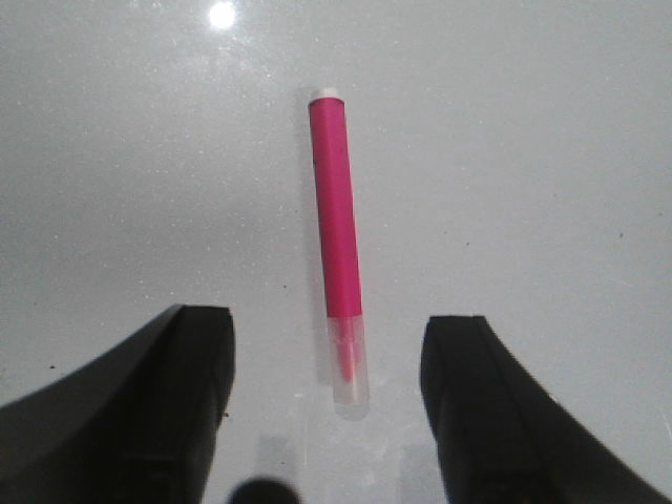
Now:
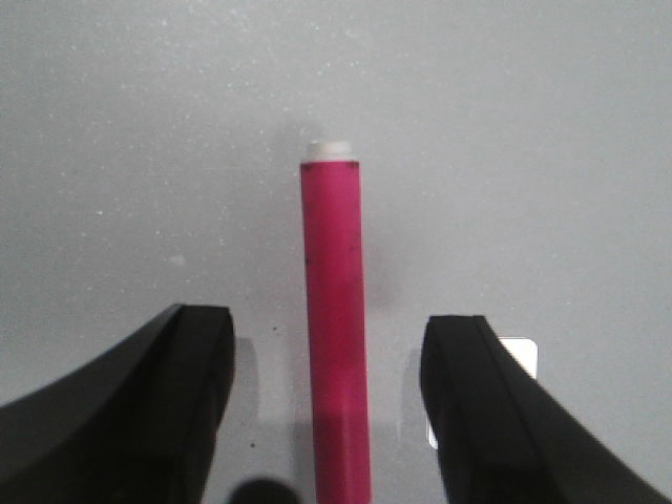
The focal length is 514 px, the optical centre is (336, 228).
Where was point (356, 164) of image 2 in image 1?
[341, 102]
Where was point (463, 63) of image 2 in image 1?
[406, 47]
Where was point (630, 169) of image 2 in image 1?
[520, 109]
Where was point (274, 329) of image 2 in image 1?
[295, 214]
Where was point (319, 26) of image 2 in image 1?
[316, 29]
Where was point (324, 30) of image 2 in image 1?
[320, 31]
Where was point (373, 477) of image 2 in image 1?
[365, 313]
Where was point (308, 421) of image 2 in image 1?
[320, 275]
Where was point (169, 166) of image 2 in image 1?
[228, 114]
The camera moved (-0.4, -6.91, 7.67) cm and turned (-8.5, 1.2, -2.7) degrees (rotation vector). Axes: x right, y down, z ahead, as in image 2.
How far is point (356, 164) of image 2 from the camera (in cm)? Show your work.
Match in image 1: (341, 102)
Lens distortion: small
With the camera's turn undone = (341, 102) rotated by (8.5, -1.2, 2.7) degrees = (338, 18)
Disparity in y = 18 - 164 = -146 px
Pixels from centre = 18 - 228 = -210 px
Depth = (focal length * move down - pixels from centre * move ahead) / disparity = (514 * (-6.91) - (-210) * 7.67) / (-146) = (-3551.74 - (-1610.7)) / (-146) = -1941.04 / (-146) = 13.3 cm
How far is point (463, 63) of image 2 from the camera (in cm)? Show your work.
Match in image 1: (406, 47)
Lens distortion: small
With the camera's turn undone = (406, 47) rotated by (8.5, -1.2, 2.7) degrees = (410, -40)
Disparity in y = -40 - 63 = -103 px
Pixels from centre = -40 - 228 = -268 px
Depth = (focal length * move down - pixels from centre * move ahead) / disparity = (514 * (-6.91) - (-268) * 7.67) / (-103) = (-3551.74 - (-2055.56)) / (-103) = -1496.18 / (-103) = 14.5 cm
